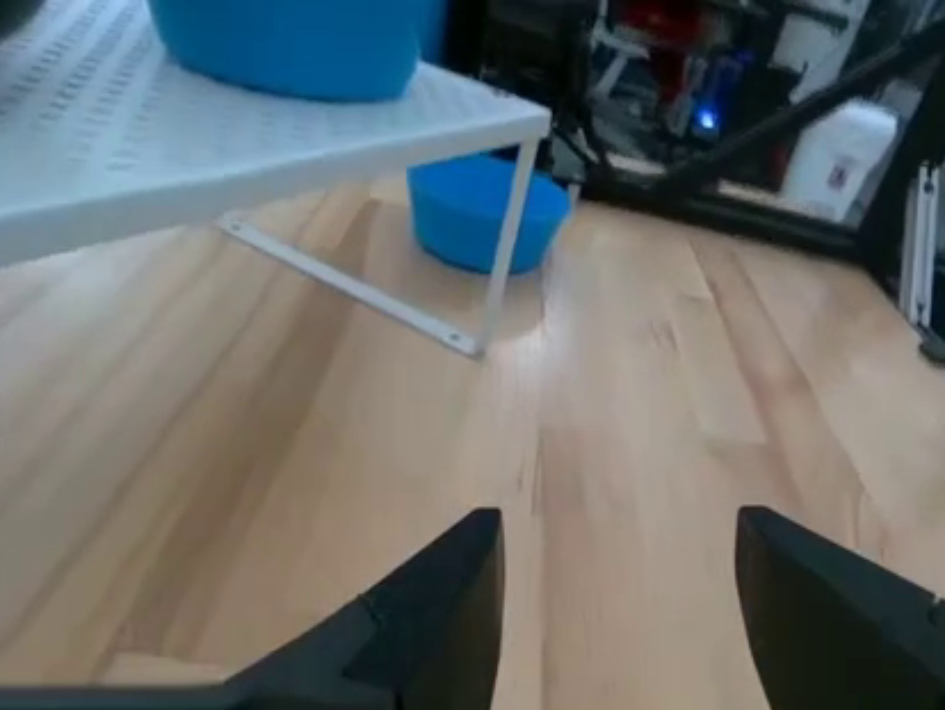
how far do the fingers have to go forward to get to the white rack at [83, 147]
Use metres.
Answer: 0.108
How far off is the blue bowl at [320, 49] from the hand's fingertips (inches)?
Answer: 9.6
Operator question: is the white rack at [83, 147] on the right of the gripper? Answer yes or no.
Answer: no
